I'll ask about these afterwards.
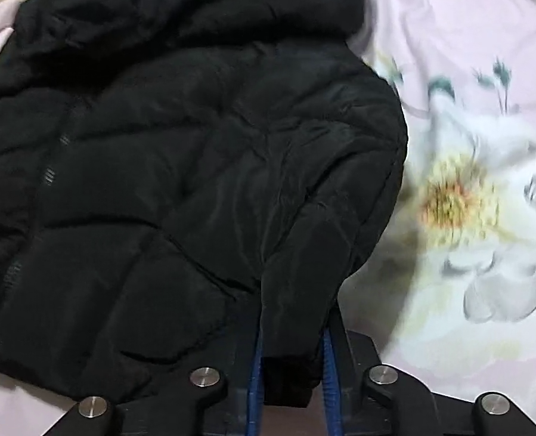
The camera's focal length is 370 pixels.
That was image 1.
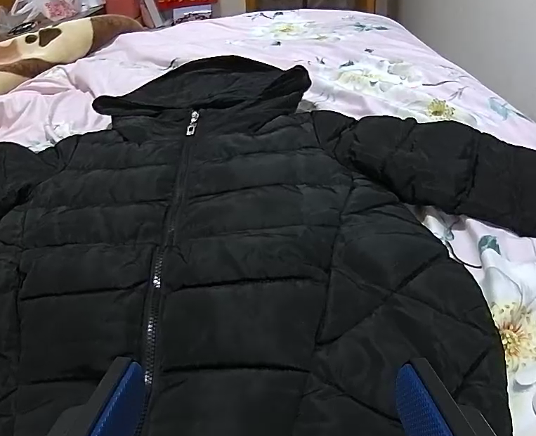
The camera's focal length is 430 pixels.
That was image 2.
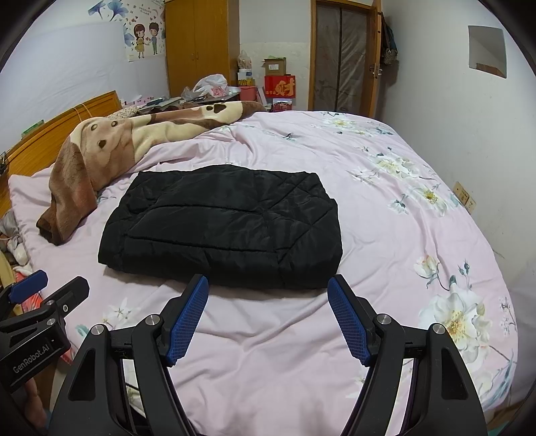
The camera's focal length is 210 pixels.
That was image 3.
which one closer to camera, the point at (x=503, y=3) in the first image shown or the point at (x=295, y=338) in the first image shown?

the point at (x=295, y=338) in the first image shown

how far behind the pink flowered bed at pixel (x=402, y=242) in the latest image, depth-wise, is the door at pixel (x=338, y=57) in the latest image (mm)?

1655 millimeters

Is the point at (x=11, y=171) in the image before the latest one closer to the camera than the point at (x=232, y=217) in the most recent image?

no

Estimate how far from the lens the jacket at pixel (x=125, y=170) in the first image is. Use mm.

219 millimeters

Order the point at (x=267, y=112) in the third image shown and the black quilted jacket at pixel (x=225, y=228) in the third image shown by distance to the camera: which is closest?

the black quilted jacket at pixel (x=225, y=228) in the third image shown

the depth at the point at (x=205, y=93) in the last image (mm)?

1615 millimeters

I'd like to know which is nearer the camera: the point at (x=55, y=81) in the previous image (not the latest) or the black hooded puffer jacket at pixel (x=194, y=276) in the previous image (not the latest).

the black hooded puffer jacket at pixel (x=194, y=276) in the previous image (not the latest)

